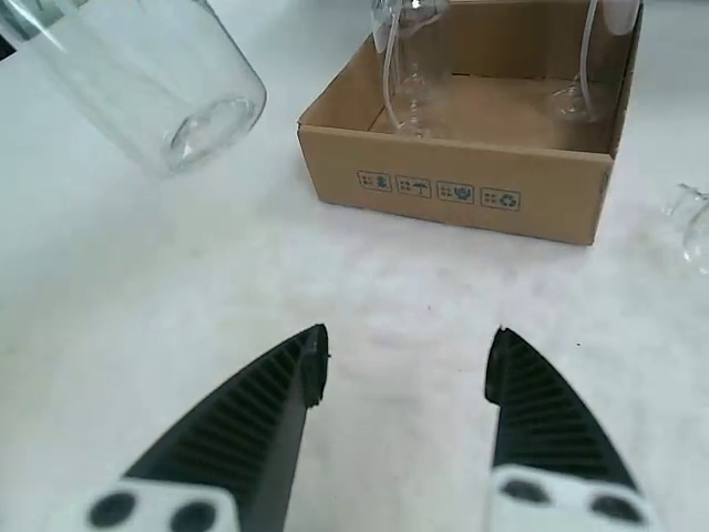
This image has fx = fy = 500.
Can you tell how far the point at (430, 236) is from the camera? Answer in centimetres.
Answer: 28.6 centimetres
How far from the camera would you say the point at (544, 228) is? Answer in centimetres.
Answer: 25.0 centimetres
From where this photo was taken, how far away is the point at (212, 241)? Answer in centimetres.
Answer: 32.6 centimetres
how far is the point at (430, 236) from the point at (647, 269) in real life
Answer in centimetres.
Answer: 11.1 centimetres
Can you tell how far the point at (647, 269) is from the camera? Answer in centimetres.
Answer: 25.0 centimetres
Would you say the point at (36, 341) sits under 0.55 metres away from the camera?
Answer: Yes
